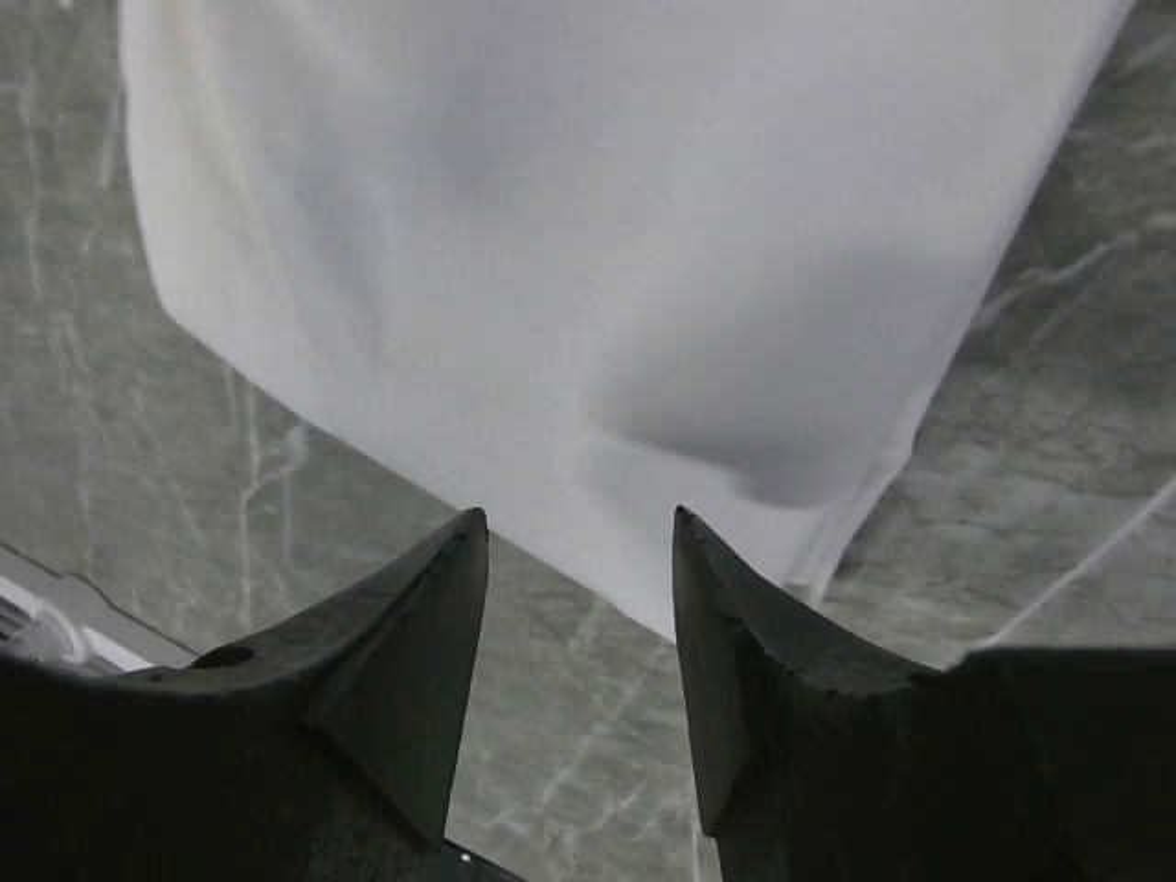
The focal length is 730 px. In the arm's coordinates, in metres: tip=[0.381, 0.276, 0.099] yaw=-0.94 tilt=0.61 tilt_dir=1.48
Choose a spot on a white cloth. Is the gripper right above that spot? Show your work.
White cloth: pixel (601, 265)
Going straight down, the gripper lands at: (713, 385)
Error right in the image ≈ -0.022 m
Error up in the image ≈ 0.039 m
Image right, in the arm's axes = (cos(yaw), sin(yaw)) = (cos(-0.94), sin(-0.94)) = (0.590, -0.808)
Image up, in the arm's axes = (-sin(yaw), cos(yaw)) = (0.808, 0.590)
Move = error right × image right + error up × image up = -0.022 × (0.590, -0.808) + 0.039 × (0.808, 0.590) = (0.019, 0.041) m
New position = tip + move = (0.381, 0.276) + (0.019, 0.041) = (0.400, 0.317) m
Length of the move = √(0.019² + 0.041²) = 0.045 m
Lined up (within 0.02 m)? 0.045 ≥ 0.02, so no
